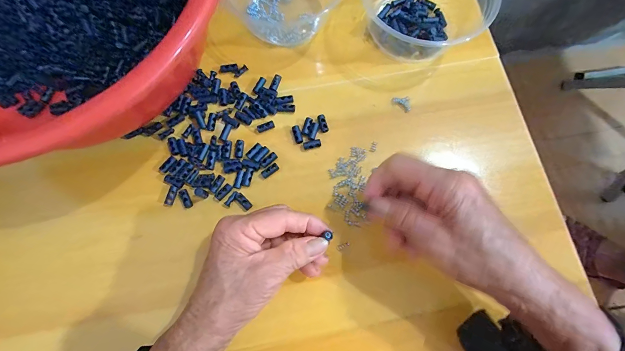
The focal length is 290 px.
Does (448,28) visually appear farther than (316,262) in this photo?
Yes

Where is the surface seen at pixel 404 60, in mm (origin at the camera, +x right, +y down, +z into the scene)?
(103, -130, 327)

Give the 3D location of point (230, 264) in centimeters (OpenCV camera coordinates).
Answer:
(-6.0, 6.5, 21.1)

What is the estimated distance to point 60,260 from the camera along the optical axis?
28.6 centimetres

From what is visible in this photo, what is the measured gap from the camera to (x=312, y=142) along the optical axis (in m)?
0.297

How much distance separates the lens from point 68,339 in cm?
25.8

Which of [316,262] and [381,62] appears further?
[381,62]

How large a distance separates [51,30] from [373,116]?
1.138ft

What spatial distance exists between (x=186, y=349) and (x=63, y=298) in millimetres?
165

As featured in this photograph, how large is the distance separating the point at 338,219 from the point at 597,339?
190 millimetres

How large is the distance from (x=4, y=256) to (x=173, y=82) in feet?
0.793

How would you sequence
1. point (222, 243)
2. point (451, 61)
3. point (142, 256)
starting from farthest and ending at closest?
point (451, 61) → point (142, 256) → point (222, 243)

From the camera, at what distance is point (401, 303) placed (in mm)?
268

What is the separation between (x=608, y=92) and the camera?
1.006 m

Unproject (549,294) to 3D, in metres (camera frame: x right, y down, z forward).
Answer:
(0.139, 0.070, 0.171)

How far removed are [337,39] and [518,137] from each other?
22.3cm

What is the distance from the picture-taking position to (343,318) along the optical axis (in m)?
0.266

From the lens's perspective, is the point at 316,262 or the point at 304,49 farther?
the point at 304,49

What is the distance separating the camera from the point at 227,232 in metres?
0.218

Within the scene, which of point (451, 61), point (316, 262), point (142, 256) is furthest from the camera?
point (451, 61)

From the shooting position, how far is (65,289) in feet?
0.906

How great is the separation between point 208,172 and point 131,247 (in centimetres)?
10.4

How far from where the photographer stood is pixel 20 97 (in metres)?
0.311
